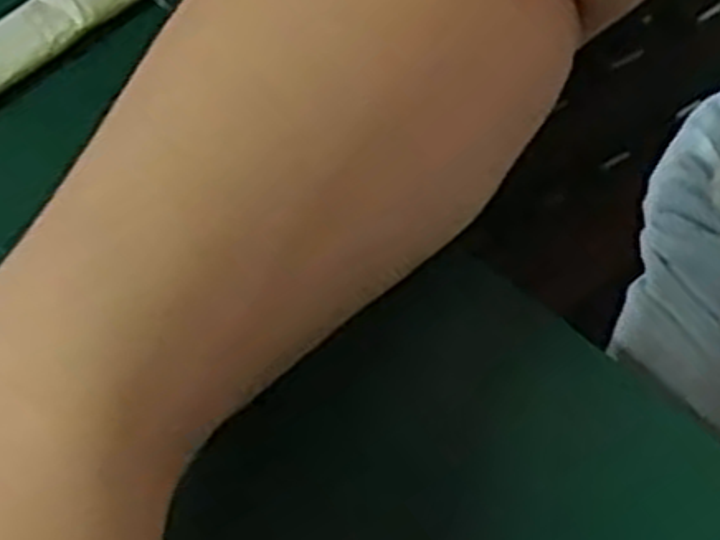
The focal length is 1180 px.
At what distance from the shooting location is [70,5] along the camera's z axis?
0.353m

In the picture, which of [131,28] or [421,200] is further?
[131,28]

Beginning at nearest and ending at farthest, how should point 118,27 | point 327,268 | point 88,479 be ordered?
1. point 88,479
2. point 327,268
3. point 118,27

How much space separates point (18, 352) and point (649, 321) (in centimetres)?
33.4

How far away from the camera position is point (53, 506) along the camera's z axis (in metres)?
0.179

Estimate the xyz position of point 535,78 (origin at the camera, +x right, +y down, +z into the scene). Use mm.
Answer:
(44, -48, 296)

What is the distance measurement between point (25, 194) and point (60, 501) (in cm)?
16.5

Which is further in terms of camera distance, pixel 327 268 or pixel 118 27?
pixel 118 27

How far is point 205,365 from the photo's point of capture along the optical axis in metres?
0.211

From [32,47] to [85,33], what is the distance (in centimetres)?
1.6

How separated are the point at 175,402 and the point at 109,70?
175 millimetres

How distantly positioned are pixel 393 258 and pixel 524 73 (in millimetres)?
59

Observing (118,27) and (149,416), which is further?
(118,27)

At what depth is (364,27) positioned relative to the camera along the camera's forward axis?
264mm

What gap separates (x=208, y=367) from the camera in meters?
0.212

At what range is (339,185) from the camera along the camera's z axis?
240 mm

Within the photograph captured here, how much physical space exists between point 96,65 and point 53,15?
0.065ft

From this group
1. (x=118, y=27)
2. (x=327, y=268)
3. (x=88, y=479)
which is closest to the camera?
(x=88, y=479)

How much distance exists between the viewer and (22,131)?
0.337 metres

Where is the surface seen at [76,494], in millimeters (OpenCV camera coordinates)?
(-44, 35, 181)

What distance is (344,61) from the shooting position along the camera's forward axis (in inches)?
10.18

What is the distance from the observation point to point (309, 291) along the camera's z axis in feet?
0.794

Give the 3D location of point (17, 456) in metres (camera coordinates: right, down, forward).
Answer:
(-0.054, 0.029, 0.182)
